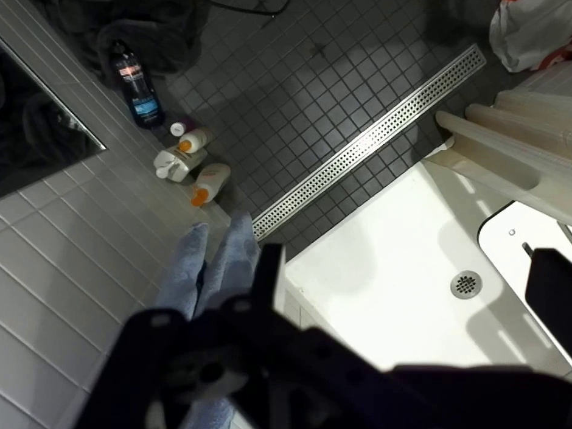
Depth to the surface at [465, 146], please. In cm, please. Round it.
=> I'd say 124 centimetres.
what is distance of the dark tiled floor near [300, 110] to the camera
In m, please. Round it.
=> I'd estimate 1.39 metres.
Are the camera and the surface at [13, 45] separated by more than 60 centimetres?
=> yes
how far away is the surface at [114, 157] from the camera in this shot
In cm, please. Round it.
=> Looks like 114 centimetres.
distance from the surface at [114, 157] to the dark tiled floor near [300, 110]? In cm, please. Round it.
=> ~56 centimetres
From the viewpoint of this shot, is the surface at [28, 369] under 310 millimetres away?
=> no
